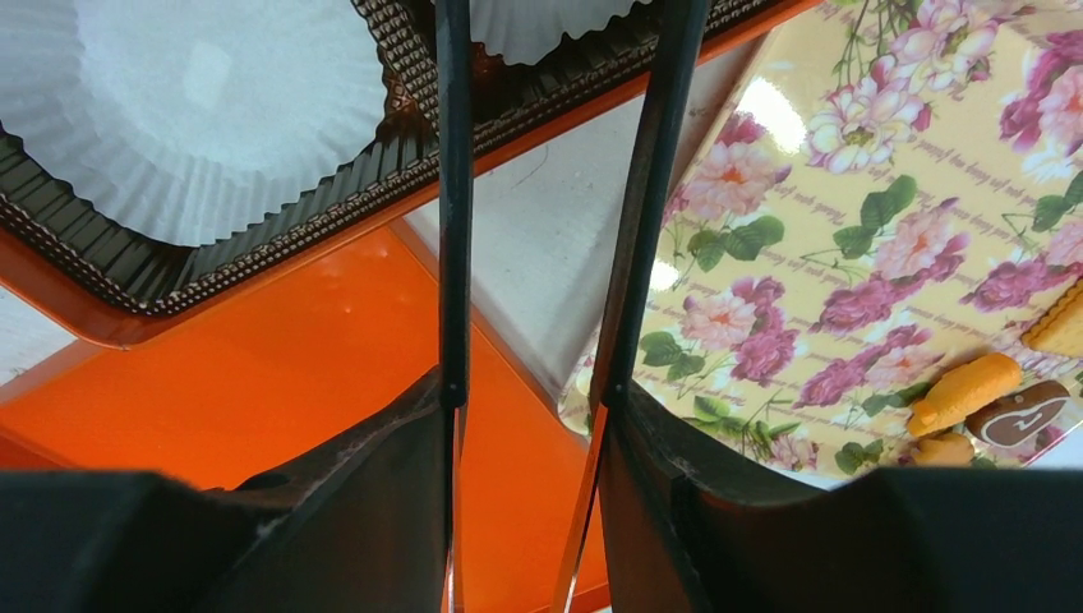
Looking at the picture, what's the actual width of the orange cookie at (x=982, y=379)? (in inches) About 0.9 in.
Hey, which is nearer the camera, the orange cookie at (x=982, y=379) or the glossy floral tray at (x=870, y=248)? The glossy floral tray.
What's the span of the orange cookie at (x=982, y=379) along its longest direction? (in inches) About 2.3 in.
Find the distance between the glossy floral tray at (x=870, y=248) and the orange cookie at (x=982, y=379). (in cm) About 10.3 cm.
